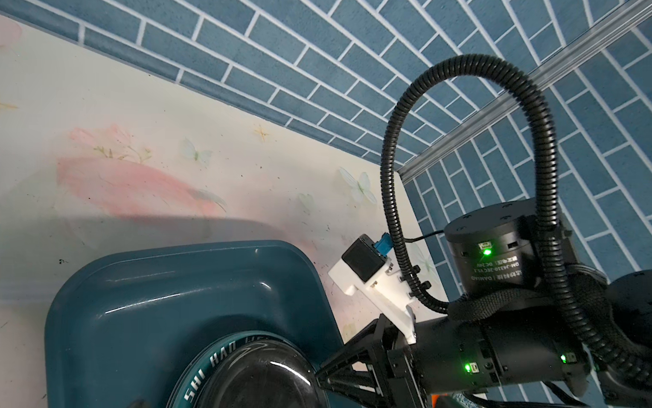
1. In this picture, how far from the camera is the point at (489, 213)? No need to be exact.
0.21 m
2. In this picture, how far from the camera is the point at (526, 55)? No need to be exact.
0.67 m
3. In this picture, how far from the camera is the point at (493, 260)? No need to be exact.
0.19 m
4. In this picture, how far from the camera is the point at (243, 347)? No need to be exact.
0.26 m
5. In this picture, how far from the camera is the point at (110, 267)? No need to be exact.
0.19 m
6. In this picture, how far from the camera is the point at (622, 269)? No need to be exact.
0.58 m
